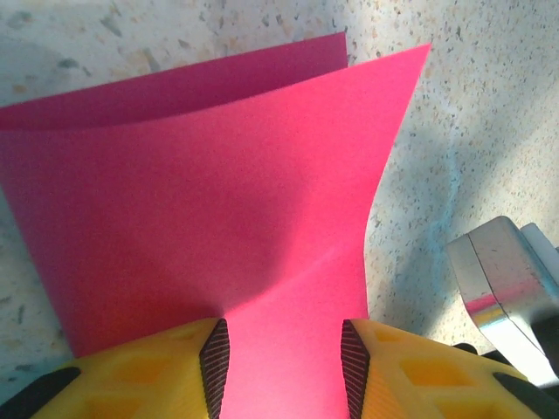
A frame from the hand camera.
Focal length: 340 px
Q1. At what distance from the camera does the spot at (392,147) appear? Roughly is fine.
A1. about 13 cm

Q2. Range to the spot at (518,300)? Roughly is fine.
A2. about 9 cm

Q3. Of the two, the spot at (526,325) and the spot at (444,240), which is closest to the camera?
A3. the spot at (526,325)

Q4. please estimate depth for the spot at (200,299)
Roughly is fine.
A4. about 9 cm

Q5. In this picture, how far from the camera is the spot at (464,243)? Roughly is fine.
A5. about 12 cm

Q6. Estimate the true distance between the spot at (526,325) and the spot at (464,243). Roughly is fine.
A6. about 4 cm

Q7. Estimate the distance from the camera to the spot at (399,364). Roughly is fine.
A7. about 7 cm

